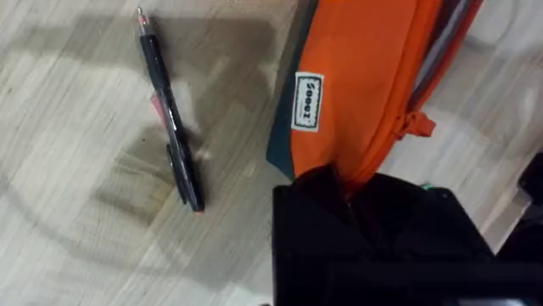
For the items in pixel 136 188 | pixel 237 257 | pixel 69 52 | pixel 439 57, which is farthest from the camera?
pixel 237 257

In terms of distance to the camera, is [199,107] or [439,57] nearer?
[439,57]

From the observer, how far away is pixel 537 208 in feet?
1.189

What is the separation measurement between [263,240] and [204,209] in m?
0.059

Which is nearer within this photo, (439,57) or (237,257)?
(439,57)

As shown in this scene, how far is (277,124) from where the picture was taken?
23.5 cm

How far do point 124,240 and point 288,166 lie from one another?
0.444ft

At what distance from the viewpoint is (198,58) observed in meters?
0.222

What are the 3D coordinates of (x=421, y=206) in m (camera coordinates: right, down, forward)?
(0.072, 0.024, 0.147)

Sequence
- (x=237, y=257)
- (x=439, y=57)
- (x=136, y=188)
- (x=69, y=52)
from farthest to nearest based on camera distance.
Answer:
(x=237, y=257), (x=136, y=188), (x=69, y=52), (x=439, y=57)

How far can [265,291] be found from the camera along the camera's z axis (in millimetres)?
276

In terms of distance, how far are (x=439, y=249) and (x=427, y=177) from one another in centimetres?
20.5

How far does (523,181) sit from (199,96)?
1.193 feet

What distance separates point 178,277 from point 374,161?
180mm

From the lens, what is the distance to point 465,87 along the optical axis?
0.984 ft

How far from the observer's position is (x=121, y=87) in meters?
0.211

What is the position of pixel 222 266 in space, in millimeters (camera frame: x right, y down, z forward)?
(-39, 92, 259)

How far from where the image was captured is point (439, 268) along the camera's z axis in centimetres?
11.1

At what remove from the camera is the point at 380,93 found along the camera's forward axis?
0.167m

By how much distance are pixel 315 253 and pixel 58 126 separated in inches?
7.34

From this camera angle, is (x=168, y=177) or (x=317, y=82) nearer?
(x=317, y=82)

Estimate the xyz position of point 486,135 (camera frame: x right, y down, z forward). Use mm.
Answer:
(226, -21, 321)

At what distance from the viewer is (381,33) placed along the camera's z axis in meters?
0.165
